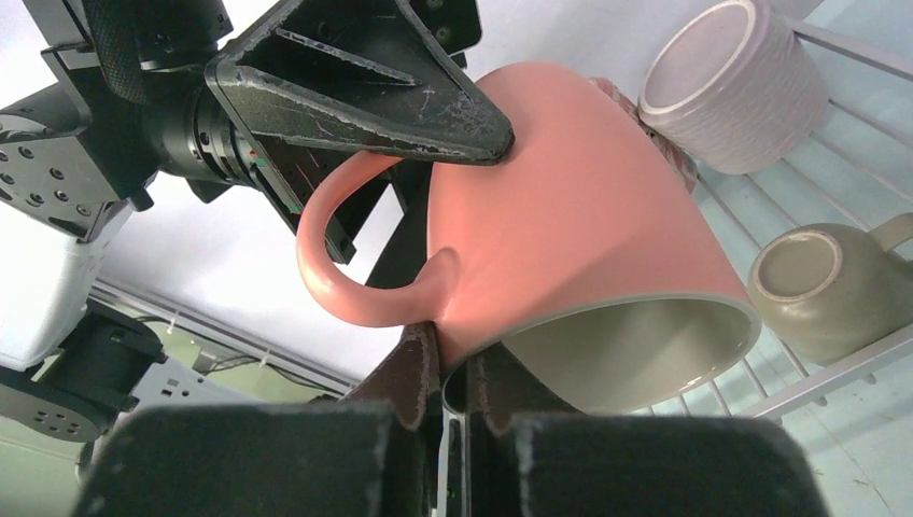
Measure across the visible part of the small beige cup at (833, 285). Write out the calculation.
Actual size ≈ 6.4 cm
Edges: (827, 224), (842, 357)
Size in pixels = √((842 − 827)² + (357 − 224)²) = 134 px
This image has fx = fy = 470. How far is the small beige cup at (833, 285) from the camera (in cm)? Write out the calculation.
Distance from the camera = focal length × actual size ÷ size in pixels = 470 × 6.4 ÷ 134 = 22.4 cm
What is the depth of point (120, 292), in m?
0.721
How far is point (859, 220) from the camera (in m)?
0.274
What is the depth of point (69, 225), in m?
0.246
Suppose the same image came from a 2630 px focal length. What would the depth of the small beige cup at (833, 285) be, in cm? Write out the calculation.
Distance from the camera = focal length × actual size ÷ size in pixels = 2630 × 6.4 ÷ 134 = 125.6 cm
